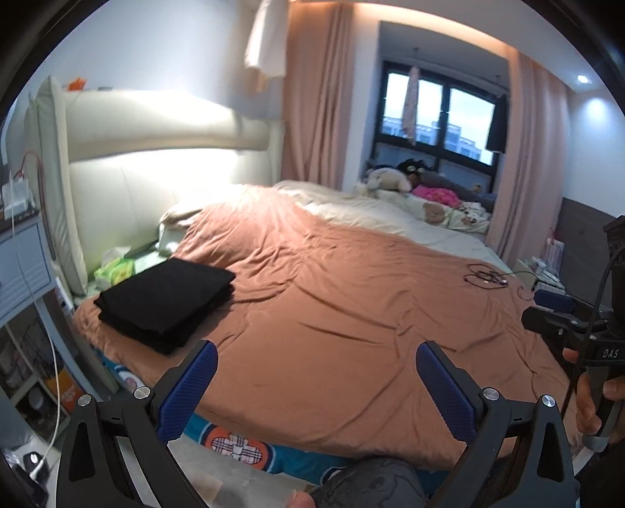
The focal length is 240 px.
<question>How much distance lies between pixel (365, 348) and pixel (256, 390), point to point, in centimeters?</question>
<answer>24.0 centimeters</answer>
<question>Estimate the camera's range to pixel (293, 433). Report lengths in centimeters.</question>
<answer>29.9 centimeters</answer>
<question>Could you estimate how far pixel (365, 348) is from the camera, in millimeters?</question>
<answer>478 millimeters</answer>
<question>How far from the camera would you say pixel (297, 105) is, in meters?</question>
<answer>1.452 meters</answer>
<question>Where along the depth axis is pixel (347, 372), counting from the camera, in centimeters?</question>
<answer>41.4 centimeters</answer>
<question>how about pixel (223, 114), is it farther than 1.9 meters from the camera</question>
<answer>No</answer>
